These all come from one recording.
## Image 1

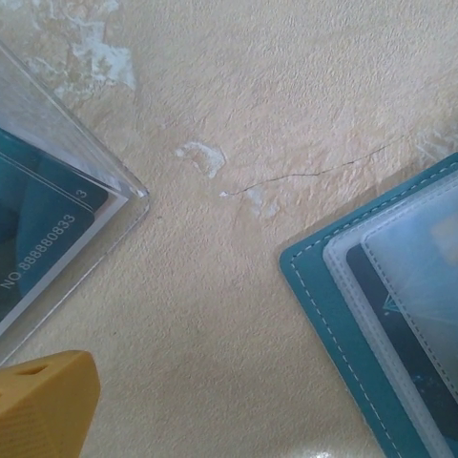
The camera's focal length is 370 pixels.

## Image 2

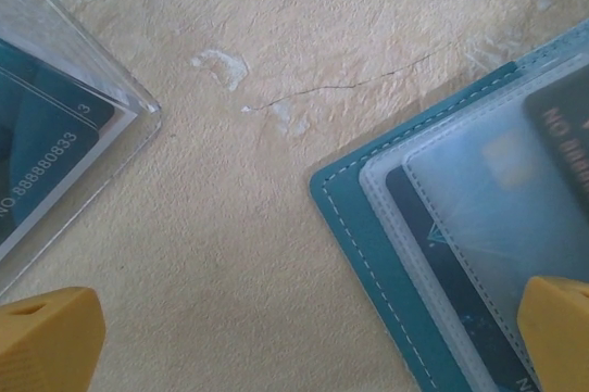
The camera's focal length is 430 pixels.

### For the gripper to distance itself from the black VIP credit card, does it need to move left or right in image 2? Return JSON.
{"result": "left"}

